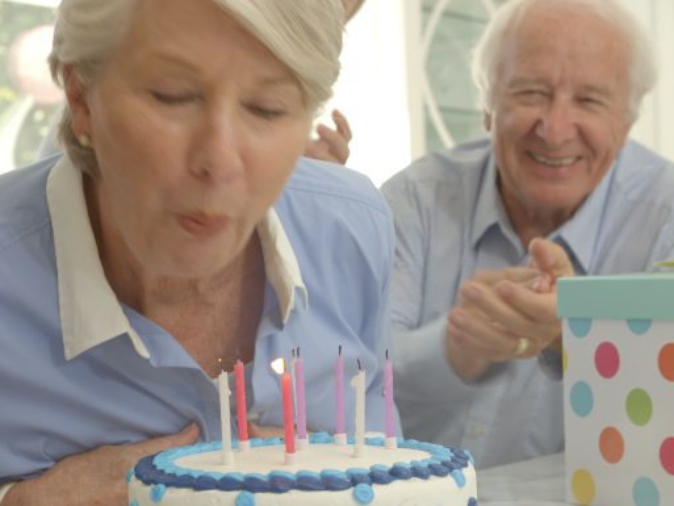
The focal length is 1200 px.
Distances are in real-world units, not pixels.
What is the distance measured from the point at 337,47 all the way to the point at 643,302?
0.44 meters

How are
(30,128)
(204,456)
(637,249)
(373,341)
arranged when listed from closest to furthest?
1. (204,456)
2. (373,341)
3. (637,249)
4. (30,128)

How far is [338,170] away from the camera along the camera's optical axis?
1621 millimetres

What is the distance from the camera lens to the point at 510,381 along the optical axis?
6.89ft

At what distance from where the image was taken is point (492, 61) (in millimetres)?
2281

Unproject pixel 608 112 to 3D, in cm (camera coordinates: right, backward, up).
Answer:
(49, -219, 26)

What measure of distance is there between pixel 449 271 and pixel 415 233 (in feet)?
0.32

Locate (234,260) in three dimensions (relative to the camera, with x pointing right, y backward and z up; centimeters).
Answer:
(-12, -143, -1)

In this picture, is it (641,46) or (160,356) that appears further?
(641,46)

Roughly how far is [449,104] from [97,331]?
3075 millimetres

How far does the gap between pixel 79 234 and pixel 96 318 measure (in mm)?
103

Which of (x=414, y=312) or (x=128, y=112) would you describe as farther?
(x=414, y=312)

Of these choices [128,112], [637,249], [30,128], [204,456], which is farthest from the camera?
[30,128]

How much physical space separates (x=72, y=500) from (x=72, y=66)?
1.49 ft

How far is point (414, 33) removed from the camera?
408 centimetres

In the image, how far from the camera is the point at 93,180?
136 centimetres

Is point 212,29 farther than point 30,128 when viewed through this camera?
No

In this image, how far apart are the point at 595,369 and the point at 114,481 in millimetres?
564

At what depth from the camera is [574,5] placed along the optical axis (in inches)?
86.8

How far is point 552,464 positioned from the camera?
5.44 feet

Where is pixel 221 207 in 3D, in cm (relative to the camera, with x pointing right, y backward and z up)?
(-11, -118, 5)

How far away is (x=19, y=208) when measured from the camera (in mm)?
1299

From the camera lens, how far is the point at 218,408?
1294mm
